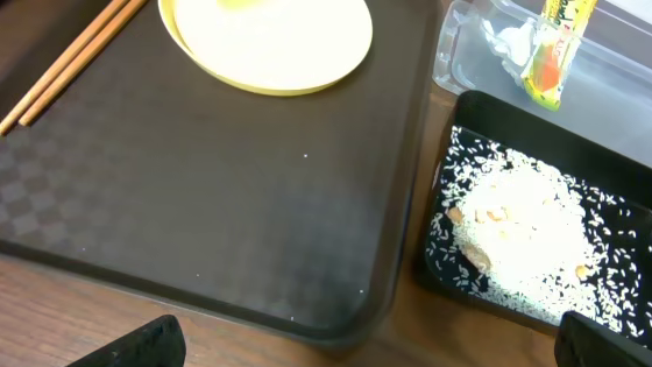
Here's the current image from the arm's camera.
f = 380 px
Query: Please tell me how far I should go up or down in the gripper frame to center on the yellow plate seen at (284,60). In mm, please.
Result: up: 51
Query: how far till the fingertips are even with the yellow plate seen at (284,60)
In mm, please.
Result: 293
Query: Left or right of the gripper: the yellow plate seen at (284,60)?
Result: left
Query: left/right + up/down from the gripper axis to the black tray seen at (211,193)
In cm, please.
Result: left: 11.2, down: 3.5
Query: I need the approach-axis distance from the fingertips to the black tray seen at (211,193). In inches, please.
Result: 7.2
